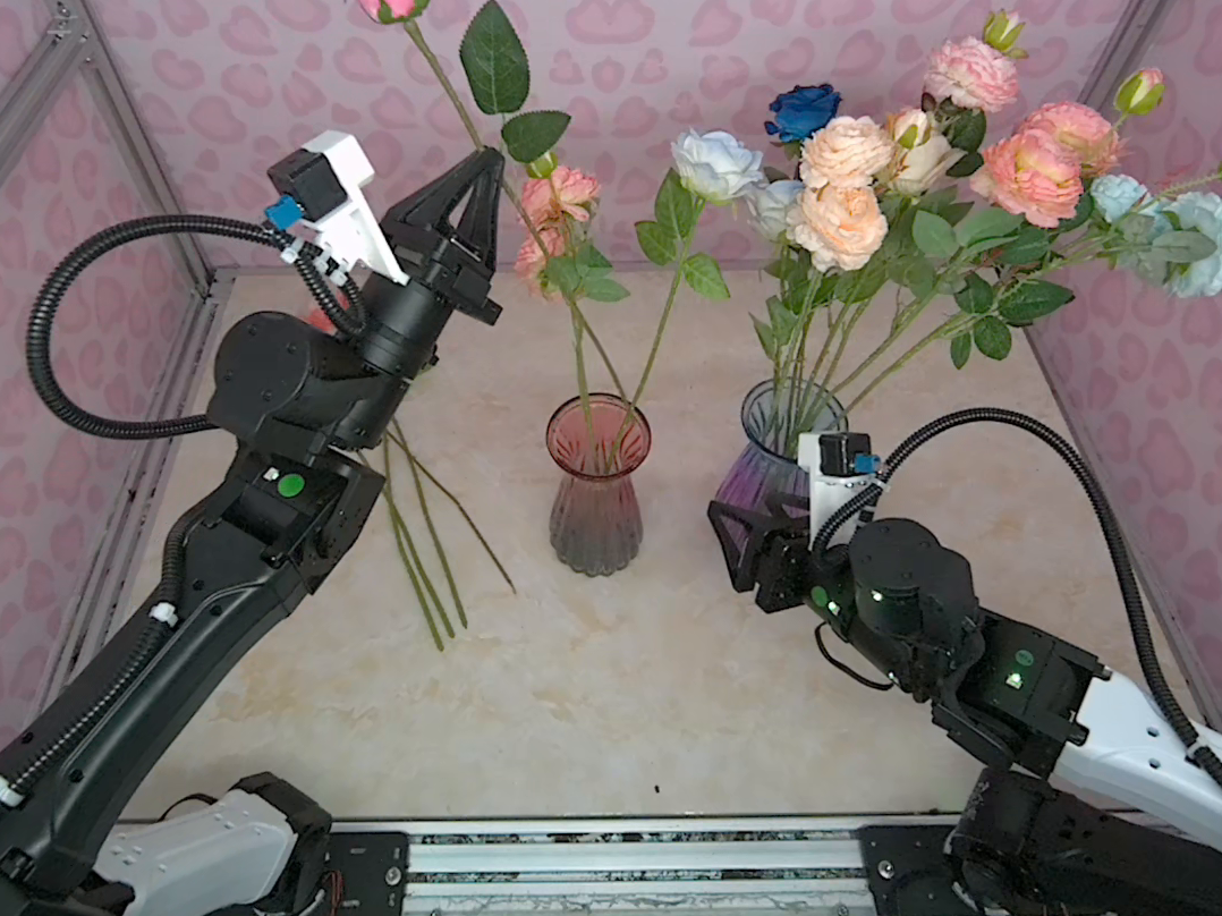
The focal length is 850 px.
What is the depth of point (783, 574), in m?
0.65
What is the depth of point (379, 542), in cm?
95.6
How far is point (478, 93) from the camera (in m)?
0.51
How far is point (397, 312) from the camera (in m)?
0.51
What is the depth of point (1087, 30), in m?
0.98
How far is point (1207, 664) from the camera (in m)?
0.91
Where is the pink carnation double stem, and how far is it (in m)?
(964, 77), 0.676 m
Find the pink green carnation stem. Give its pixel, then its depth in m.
(1046, 172), 0.605 m
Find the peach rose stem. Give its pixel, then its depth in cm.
(839, 225), 66.6 cm
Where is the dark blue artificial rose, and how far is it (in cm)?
(796, 113), 76.1 cm
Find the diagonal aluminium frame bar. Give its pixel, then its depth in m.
(50, 64), 0.886 m
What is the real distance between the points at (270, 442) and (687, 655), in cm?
58.4
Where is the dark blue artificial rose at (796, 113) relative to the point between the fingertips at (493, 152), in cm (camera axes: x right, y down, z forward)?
25.4, -8.2, 21.4
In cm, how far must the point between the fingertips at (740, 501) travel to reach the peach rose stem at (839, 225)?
25.3
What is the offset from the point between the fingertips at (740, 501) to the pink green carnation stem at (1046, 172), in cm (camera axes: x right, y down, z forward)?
18.9, -26.1, -14.1
